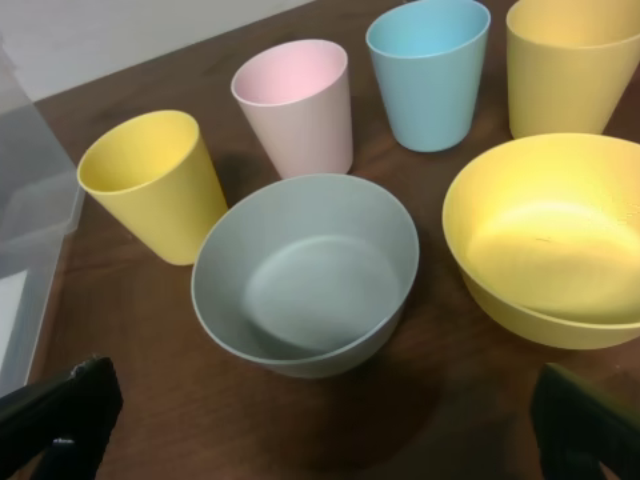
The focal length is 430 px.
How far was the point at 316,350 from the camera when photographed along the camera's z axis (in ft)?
0.773

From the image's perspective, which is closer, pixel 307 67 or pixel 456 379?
pixel 456 379

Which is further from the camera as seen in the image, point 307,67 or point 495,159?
point 307,67

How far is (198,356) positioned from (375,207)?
0.440 feet

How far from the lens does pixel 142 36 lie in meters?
0.526

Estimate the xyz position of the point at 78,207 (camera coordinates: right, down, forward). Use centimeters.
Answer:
(-20.9, -2.8, 37.0)

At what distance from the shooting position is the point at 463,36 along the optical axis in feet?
0.943

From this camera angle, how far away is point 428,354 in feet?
0.725

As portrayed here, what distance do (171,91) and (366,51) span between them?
8.51 inches

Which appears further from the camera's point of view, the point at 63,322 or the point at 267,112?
the point at 63,322

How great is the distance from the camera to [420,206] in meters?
0.286

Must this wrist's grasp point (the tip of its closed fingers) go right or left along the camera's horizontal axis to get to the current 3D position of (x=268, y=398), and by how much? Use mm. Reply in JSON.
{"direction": "left", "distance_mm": 26}

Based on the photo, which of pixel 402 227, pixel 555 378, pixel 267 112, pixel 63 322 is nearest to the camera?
pixel 555 378

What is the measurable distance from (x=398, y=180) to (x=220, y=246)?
0.134 metres

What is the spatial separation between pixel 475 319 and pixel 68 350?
24.9 centimetres

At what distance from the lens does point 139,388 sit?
9.68 inches

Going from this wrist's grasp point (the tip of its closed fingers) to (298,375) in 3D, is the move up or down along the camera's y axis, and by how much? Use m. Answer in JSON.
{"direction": "down", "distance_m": 0.032}

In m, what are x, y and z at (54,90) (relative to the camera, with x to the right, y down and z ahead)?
(-0.337, -0.190, 0.542)

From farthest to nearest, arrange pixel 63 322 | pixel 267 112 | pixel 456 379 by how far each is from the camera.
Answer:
pixel 63 322 → pixel 267 112 → pixel 456 379

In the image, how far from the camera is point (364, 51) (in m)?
0.436

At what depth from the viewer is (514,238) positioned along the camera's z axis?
0.253 m

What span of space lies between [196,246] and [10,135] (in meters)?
0.159

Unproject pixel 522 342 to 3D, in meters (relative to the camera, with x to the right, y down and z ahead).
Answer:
(0.100, 0.051, 0.214)

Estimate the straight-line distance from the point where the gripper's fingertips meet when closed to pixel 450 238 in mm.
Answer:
137

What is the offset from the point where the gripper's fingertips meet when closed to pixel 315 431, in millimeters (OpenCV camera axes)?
(-2, 58, 114)

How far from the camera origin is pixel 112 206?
24.4 cm

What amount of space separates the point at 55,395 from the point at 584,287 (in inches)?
9.33
